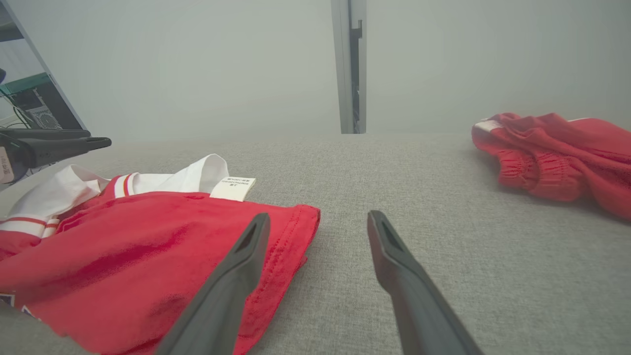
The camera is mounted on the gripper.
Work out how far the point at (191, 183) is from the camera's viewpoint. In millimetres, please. Approx. 211 mm
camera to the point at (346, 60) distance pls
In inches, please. Approx. 22.9 in
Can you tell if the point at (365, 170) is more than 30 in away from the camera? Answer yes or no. No
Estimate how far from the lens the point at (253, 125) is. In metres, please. Approx. 0.729 m
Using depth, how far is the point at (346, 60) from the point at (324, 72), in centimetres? Approx. 5.9 cm
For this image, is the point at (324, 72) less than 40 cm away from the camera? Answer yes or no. No
